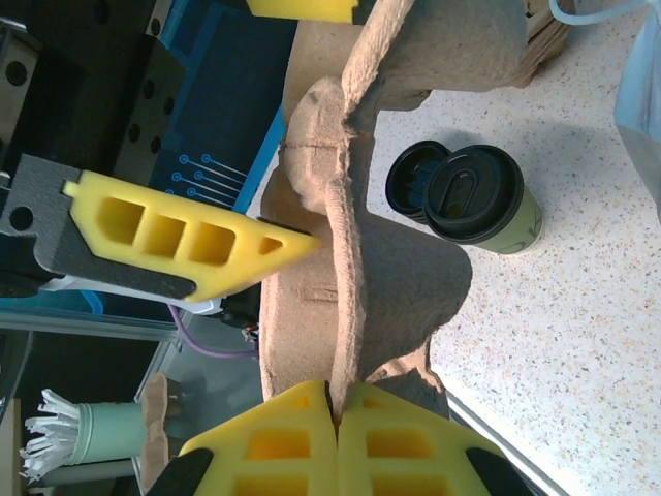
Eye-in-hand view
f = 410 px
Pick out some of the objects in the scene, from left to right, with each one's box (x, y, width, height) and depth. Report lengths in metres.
- light green cup: [67, 403, 80, 62]; 0.755 m
- black plastic lid: [385, 141, 66, 82]; 0.488 m
- green cup with black lid: [422, 145, 121, 110]; 0.331 m

